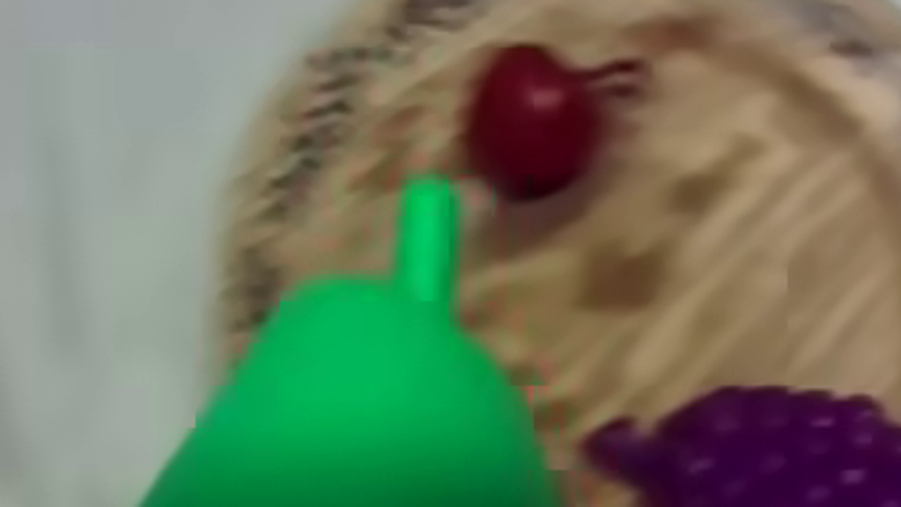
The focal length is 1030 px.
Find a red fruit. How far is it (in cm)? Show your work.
Pixel: (524, 120)
Opposite edges: (468, 112), (601, 136)
Span in pixels = √((601 - 468)² + (136 - 112)²) = 135 px
True span ≈ 4.8 cm
Depth = focal length × true span / span in pixels = 1030 × 4.8 / 135 = 36.6 cm
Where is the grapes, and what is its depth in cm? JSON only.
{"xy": [793, 481], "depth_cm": 31.1}
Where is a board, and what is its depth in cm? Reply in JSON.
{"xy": [812, 225], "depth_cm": 35.4}
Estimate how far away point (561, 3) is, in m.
0.377
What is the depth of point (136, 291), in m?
0.429
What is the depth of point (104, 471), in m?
0.429
